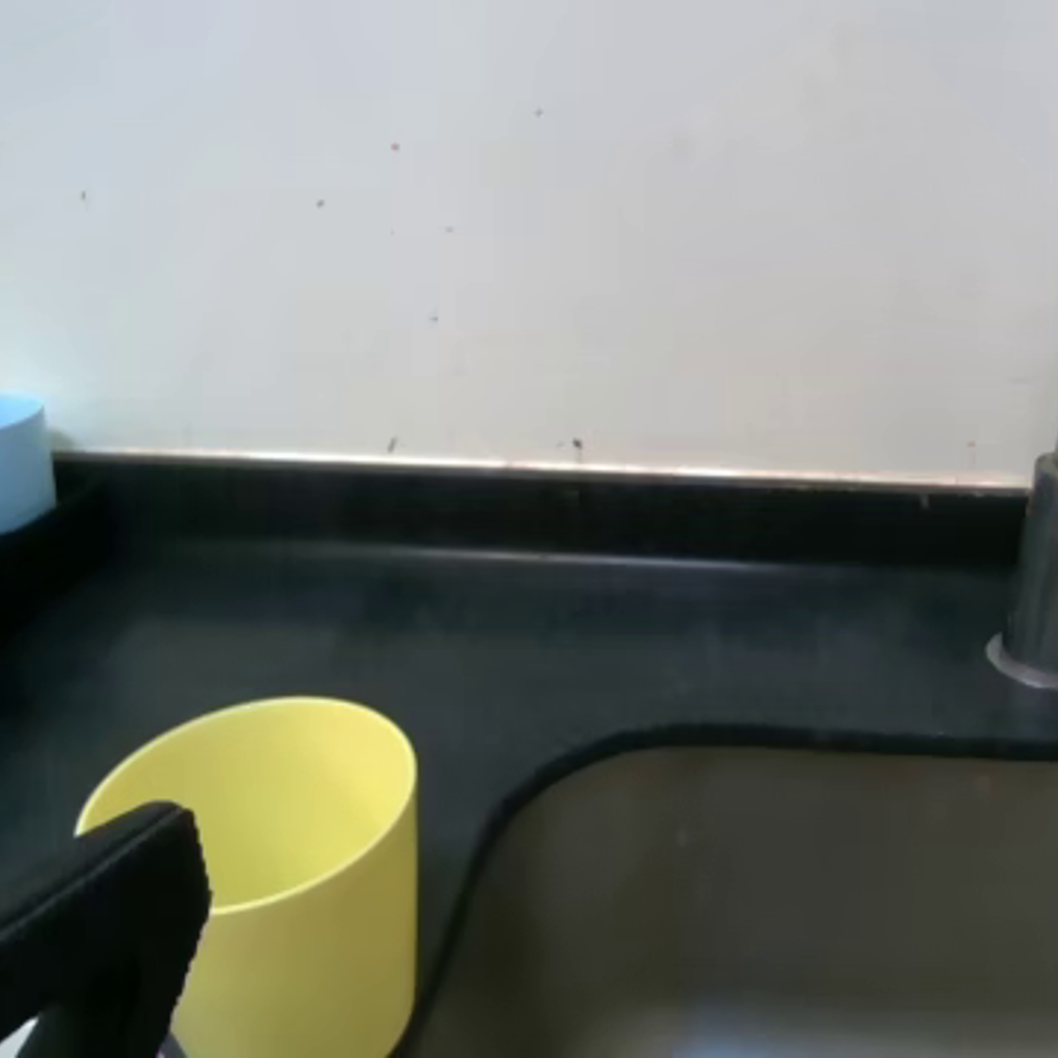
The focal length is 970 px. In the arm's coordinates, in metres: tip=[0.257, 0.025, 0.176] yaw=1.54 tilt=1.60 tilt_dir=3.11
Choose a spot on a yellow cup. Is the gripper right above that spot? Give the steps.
Yellow cup: at (263, 853)
Going straight down, the gripper lands: below the image
Error right in the image ≈ -0.121 m
Error up in the image ≈ 0.126 m
Image right, in the arm's axes = (cos(yaw), sin(yaw)) = (cos(1.54), sin(1.54)) = (0.031, 1.000)
Image up, in the arm's axes = (-sin(yaw), cos(yaw)) = (-1.000, 0.031)
Move = error right · image right + error up · image up = -0.121 · (0.031, 1.000) + 0.126 · (-1.000, 0.031) = (-0.130, -0.117) m
New position = tip + move = (0.257, 0.025) + (-0.130, -0.117) = (0.127, -0.092) m
Distance to move = √((-0.130)² + (-0.117)²) = 0.175 m
Lined up (within 0.02 m)? 0.175 ≥ 0.02, so no
